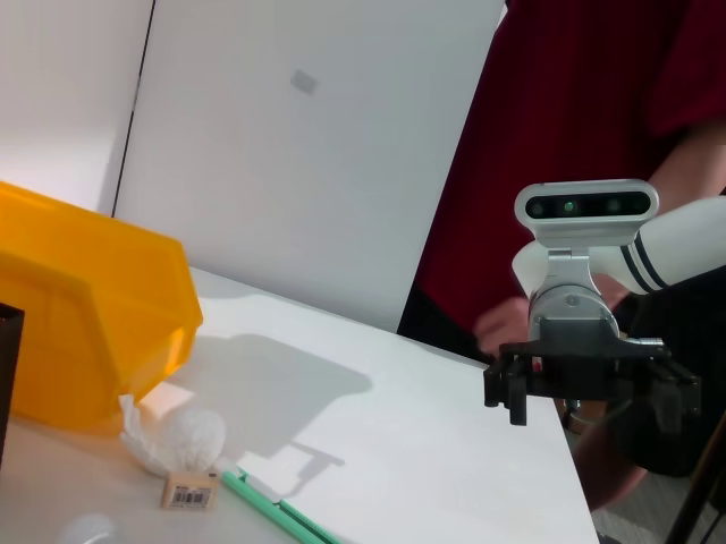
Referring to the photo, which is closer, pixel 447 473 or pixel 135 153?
pixel 447 473

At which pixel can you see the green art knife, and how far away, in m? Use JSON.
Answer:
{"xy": [273, 511], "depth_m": 0.460}

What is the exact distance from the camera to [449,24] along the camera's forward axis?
812 millimetres

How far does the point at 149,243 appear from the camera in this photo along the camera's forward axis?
0.574 meters

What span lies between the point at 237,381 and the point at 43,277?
0.754 ft

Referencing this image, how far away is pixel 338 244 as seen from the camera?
0.900 meters

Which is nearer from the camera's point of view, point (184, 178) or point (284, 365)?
point (284, 365)

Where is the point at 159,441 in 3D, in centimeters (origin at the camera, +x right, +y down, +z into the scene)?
(-13.8, 11.7, 49.0)

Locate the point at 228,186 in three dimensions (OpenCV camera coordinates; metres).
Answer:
(-0.164, -0.116, 0.896)

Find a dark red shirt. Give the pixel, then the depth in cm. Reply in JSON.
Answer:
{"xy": [590, 149], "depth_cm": 81.1}

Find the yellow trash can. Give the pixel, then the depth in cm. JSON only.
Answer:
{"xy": [92, 329], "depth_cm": 45.5}

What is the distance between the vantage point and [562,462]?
0.675 meters

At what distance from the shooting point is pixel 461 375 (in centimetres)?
81.1

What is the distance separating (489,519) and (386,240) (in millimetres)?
426

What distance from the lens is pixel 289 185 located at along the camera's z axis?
34.90 inches

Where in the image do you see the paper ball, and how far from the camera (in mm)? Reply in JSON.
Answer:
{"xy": [176, 440], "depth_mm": 481}

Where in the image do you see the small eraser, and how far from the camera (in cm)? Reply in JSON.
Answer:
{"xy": [190, 491], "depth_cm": 44.3}

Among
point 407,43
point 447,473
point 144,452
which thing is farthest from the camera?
point 407,43

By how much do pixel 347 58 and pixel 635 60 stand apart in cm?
32.7

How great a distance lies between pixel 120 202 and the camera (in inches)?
36.26

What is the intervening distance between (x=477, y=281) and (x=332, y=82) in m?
0.310

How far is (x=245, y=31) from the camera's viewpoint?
0.843 metres
